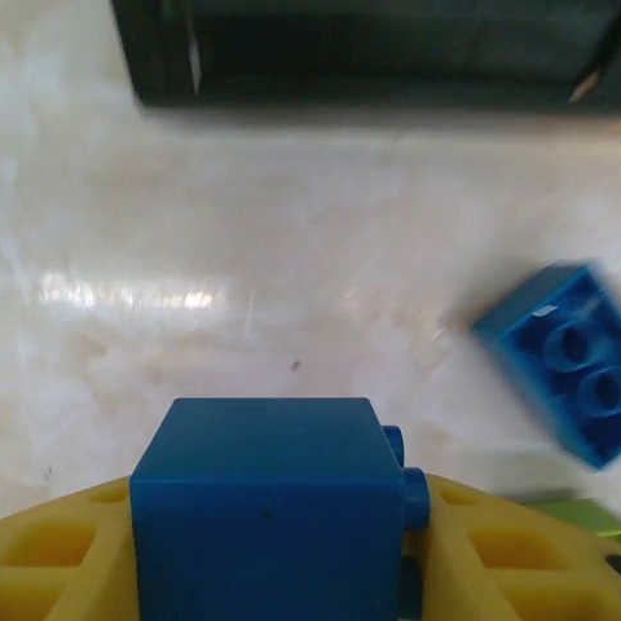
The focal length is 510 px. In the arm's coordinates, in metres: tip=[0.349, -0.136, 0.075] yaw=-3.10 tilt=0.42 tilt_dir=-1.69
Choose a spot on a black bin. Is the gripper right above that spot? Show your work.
Black bin: at (378, 52)
Going straight down, the gripper lands at: (283, 500)
Gap right in the picture ≈ 0.021 m
Gap up in the picture ≈ 0.092 m
Picture right, in the arm's axes = (cos(yaw), sin(yaw)) = (cos(-3.10), sin(-3.10)) = (-0.999, -0.042)
Picture up, in the arm's axes = (-sin(yaw), cos(yaw)) = (0.042, -0.999)
Move = gap right * picture right + gap up * picture up = 0.021 * (-0.999, -0.042) + 0.092 * (0.042, -0.999) = (-0.017, -0.093) m
Target = tip + move = (0.349, -0.136) + (-0.017, -0.093) = (0.332, -0.229) m
Length of the move = sqrt((-0.017)^2 + (-0.093)^2) = 0.095 m
Lined up (within 0.02 m)? 0.095 >= 0.02, so no
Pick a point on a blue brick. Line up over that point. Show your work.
Blue brick: at (268, 505)
Going straight down, the gripper lands at: (283, 500)
Gap right in the picture ≈ -0.005 m
Gap up in the picture ≈ 0.009 m
Picture right, in the arm's axes = (cos(yaw), sin(yaw)) = (cos(-3.10), sin(-3.10)) = (-0.999, -0.042)
Picture up, in the arm's axes = (-sin(yaw), cos(yaw)) = (0.042, -0.999)
Move = gap right * picture right + gap up * picture up = -0.005 * (-0.999, -0.042) + 0.009 * (0.042, -0.999) = (0.005, -0.009) m
Target = tip + move = (0.349, -0.136) + (0.005, -0.009) = (0.354, -0.145) m
Length of the move = sqrt(0.005^2 + (-0.009)^2) = 0.010 m
Already lined up (within 0.02 m)? 0.010 < 0.02, so yes
